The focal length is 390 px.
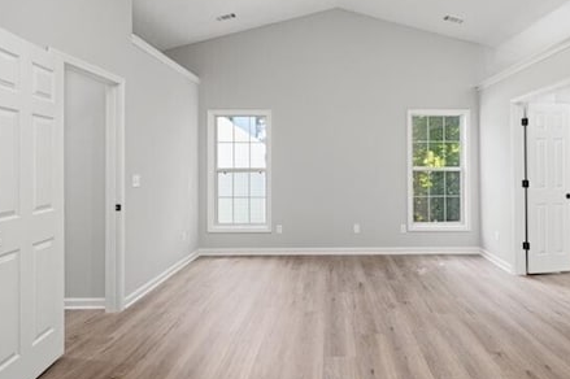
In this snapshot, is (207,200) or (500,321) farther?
(207,200)

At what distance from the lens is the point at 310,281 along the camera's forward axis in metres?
4.54

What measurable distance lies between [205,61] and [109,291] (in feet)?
11.9

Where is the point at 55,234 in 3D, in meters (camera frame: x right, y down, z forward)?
(-1.48, 0.29, 2.76)

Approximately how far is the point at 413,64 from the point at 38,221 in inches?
200

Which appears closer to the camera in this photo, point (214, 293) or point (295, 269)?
point (214, 293)

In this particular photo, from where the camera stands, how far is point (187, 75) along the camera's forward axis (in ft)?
18.2

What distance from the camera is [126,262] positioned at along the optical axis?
12.8ft

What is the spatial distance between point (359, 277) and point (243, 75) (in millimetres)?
3428

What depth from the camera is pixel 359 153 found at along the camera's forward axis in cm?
579

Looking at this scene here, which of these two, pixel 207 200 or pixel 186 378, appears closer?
pixel 186 378

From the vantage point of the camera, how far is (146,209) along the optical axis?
4.35 metres

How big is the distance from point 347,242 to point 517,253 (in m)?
2.35

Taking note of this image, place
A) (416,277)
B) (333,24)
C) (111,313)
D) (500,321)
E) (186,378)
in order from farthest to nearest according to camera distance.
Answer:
(333,24), (416,277), (111,313), (500,321), (186,378)

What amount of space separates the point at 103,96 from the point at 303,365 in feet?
9.91

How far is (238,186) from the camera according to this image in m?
6.14

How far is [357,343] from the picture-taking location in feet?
9.34

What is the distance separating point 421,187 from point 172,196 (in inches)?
141

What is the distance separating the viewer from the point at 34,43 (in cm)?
270

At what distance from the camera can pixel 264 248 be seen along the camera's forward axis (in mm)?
5995

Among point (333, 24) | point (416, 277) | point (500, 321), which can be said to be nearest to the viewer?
point (500, 321)

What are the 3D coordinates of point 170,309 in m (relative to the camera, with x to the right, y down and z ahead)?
(-1.03, 1.11, 3.81)

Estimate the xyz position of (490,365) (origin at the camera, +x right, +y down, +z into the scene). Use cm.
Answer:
(133, 114, 240)
